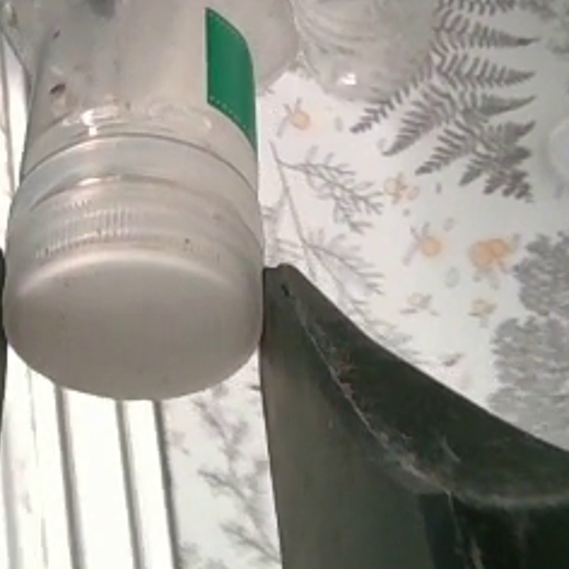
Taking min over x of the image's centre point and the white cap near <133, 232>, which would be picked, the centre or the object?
the object
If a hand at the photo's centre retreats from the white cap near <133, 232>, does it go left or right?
right
